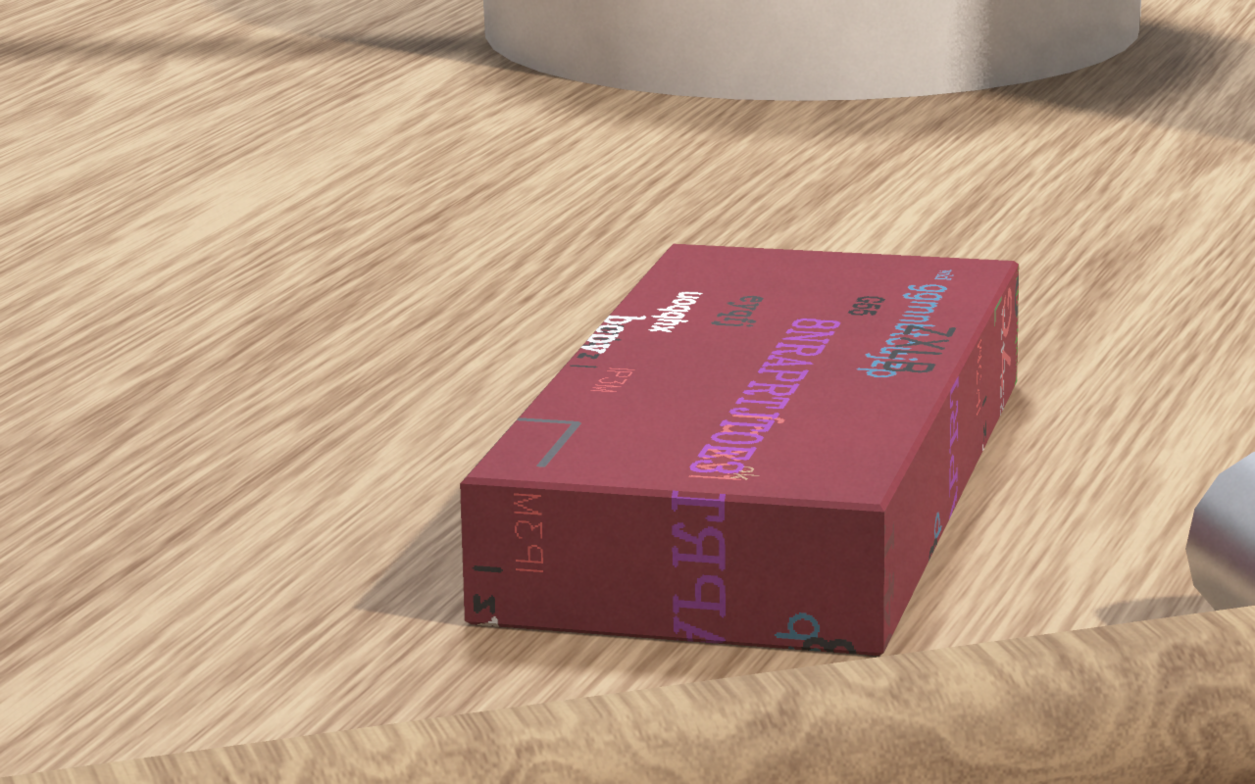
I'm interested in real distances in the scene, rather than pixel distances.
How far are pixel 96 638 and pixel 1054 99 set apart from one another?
37.2 cm

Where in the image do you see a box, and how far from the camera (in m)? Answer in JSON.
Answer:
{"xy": [747, 451], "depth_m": 0.534}

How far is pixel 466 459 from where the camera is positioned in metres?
0.604

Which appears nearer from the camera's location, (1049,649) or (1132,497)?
(1049,649)

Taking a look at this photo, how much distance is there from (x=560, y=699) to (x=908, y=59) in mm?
367

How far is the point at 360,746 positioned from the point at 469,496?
0.103 meters

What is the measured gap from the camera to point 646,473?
0.525 m

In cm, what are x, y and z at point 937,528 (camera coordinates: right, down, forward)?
(4.7, 2.1, 55.8)

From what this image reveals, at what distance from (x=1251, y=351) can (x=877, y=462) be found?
14.7cm

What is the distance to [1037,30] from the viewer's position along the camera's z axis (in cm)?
85.7

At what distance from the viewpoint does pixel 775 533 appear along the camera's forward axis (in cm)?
51.5

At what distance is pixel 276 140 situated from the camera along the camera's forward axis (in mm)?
817

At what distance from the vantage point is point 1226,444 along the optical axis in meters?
0.604

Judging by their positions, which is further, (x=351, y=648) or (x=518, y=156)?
(x=518, y=156)

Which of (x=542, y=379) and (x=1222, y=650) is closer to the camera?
(x=1222, y=650)

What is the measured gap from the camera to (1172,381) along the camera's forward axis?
2.090 ft

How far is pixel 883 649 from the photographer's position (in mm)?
517

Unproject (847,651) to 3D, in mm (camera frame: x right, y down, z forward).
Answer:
(31, 37, 518)
